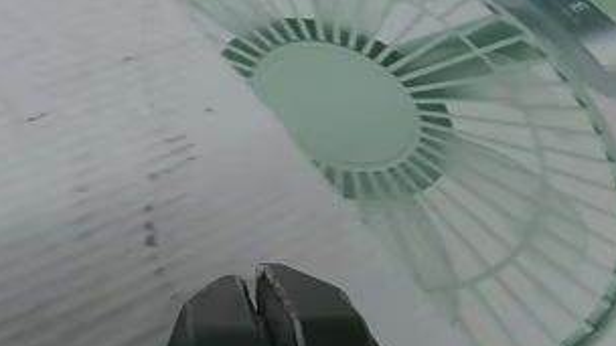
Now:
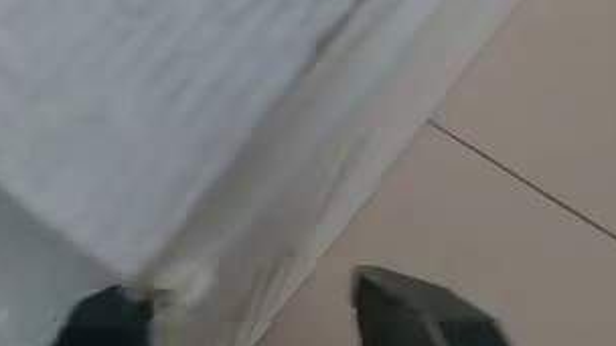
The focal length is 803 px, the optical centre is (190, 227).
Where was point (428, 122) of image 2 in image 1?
out of view
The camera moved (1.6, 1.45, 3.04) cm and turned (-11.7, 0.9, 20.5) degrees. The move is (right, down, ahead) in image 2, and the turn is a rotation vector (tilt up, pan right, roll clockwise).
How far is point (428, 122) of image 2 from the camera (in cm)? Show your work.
Match in image 1: out of view, so can't triangulate
Depth ≈ 15.9 cm
